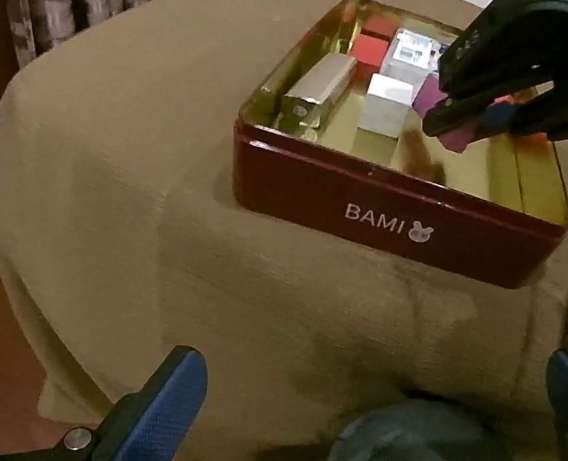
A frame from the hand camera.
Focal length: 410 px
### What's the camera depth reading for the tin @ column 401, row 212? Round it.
19 centimetres

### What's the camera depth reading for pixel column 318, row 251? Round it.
21 centimetres

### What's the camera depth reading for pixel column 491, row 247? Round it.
18 centimetres

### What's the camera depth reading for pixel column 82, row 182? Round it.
26 centimetres

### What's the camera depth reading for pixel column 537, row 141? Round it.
23 centimetres

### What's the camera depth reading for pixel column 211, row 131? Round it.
26 centimetres

